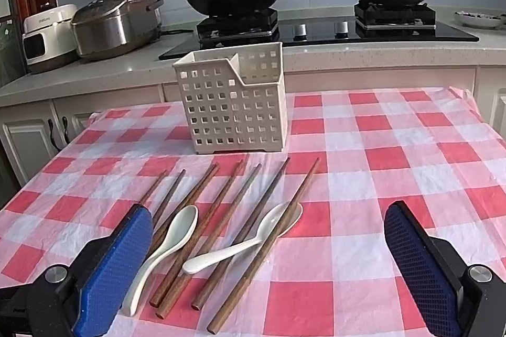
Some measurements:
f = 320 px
The white perforated utensil basket at <233, 87>, as compared with the small white appliance at <50, 45>, is found further to the right in the image.
Camera depth of the white perforated utensil basket at <233, 87> relative to the small white appliance at <50, 45>: closer.
